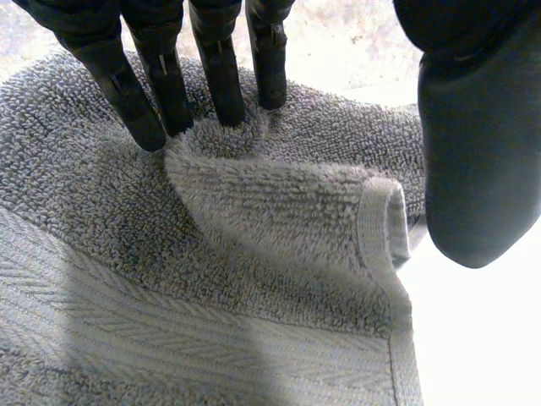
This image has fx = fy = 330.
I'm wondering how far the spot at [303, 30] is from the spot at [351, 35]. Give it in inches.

5 inches

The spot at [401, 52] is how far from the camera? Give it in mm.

792 millimeters

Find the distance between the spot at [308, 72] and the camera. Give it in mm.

705 millimeters

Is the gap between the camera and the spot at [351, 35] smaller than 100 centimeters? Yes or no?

yes

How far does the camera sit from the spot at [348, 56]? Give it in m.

0.73 meters

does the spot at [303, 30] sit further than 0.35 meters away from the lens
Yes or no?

yes

